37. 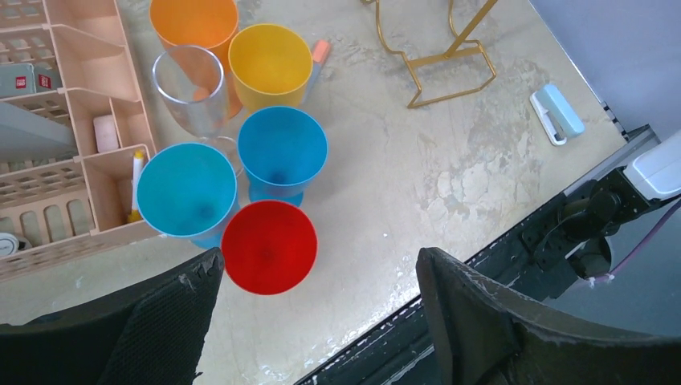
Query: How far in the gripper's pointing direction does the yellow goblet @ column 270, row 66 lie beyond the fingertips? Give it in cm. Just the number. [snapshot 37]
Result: 30.1
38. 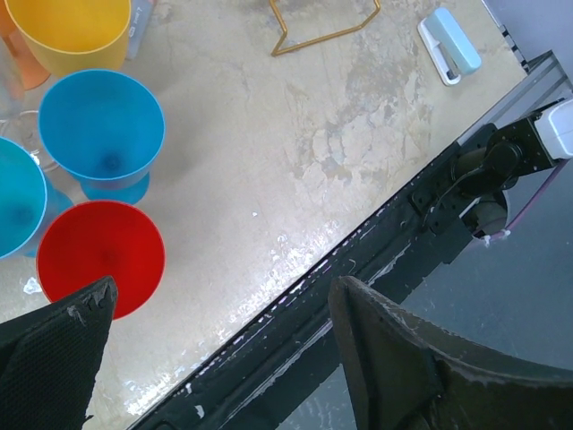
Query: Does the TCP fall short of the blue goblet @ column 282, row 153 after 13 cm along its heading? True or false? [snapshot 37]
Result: true
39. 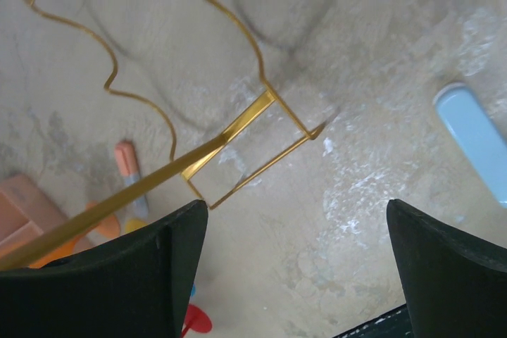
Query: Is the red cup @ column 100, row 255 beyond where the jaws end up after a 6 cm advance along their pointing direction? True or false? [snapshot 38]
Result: true
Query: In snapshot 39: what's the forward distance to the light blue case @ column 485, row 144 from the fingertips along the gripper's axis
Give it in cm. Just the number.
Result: 7.7
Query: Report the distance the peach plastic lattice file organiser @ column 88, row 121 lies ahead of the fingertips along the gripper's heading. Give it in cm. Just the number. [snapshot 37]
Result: 25.0
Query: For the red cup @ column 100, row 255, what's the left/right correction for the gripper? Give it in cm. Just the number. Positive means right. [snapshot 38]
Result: -13.3
